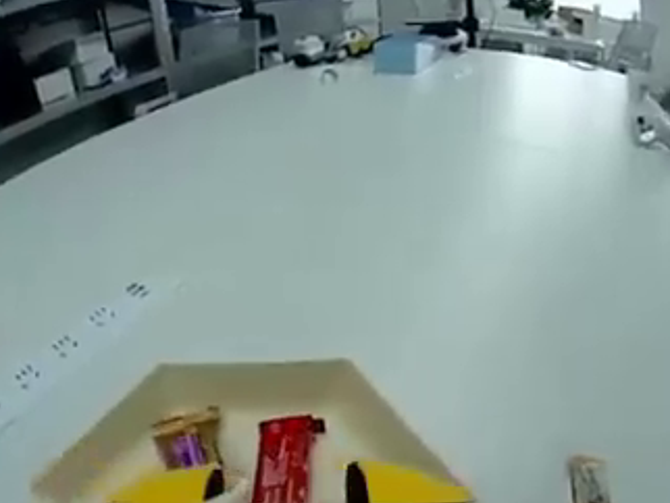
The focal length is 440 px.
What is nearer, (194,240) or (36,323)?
(36,323)

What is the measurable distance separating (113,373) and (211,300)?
10.0 centimetres

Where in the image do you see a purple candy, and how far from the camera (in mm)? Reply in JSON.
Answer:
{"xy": [188, 443], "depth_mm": 200}

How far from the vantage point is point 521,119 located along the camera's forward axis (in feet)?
2.405

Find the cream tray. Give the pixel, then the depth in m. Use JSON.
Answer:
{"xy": [269, 387], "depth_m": 0.242}

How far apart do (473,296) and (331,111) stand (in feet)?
1.864

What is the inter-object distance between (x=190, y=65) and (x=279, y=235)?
2002 millimetres

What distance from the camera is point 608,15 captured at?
3.816m

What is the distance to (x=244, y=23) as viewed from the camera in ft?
6.391

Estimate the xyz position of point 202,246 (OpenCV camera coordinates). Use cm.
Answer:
(-12.8, -0.6, 41.5)

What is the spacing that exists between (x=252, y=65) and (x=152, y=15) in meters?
0.625

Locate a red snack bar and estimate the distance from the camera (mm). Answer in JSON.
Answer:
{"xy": [284, 489], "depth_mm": 187}

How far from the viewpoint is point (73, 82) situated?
193.4 centimetres

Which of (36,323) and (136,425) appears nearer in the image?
(136,425)

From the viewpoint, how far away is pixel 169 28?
202.1 centimetres

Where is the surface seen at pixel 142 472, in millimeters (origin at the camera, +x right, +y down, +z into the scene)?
(-104, 124, 205)

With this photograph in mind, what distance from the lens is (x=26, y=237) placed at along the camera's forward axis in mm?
466

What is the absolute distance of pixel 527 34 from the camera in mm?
2650

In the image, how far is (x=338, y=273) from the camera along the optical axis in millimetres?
367

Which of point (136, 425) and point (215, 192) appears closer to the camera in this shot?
point (136, 425)
